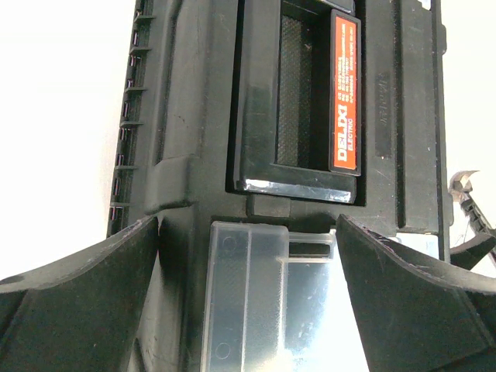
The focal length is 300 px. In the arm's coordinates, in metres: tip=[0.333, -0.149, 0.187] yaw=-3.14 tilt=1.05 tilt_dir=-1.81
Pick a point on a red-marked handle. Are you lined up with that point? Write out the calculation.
Red-marked handle: pixel (345, 88)
Spot straight below the gripper: (246, 224)
Gap right in the image ≈ 0.052 m
Gap up in the image ≈ 0.073 m
Image right, in the arm's axes = (cos(yaw), sin(yaw)) = (cos(-3.14), sin(-3.14)) = (-1.000, -0.002)
Image up, in the arm's axes = (-sin(yaw), cos(yaw)) = (0.002, -1.000)
Move = gap right * image right + gap up * image up = 0.052 * (-1.000, -0.002) + 0.073 * (0.002, -1.000) = (-0.052, -0.073) m
Target = tip + move = (0.333, -0.149) + (-0.052, -0.073) = (0.281, -0.222) m
Length of the move = sqrt((-0.052)^2 + (-0.073)^2) = 0.090 m
Lined up (within 0.02 m)? 0.090 >= 0.02, so no
